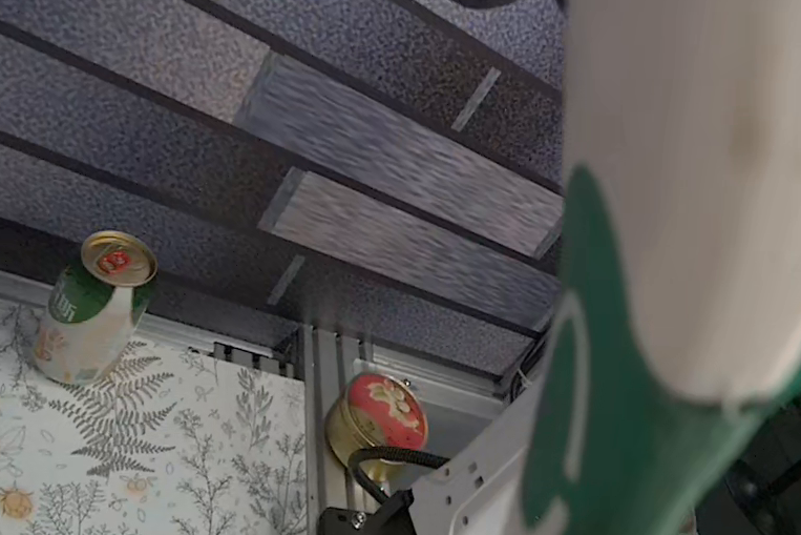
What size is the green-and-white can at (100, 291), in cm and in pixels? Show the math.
Real span ≈ 12.3 cm
Edge pixels: (58, 380), (128, 235)
Apparent span = √((128 − 58)² + (380 − 235)²) = 161 px
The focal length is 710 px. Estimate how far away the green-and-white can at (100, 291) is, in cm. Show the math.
Depth = focal length × real span ÷ apparent span = 710 × 12.3 ÷ 161 = 54.2 cm
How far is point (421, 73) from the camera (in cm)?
64.5
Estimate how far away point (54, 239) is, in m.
0.66
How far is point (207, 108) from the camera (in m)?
0.62
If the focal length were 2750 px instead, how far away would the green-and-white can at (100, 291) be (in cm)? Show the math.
Depth = focal length × real span ÷ apparent span = 2750 × 12.3 ÷ 161 = 210.1 cm
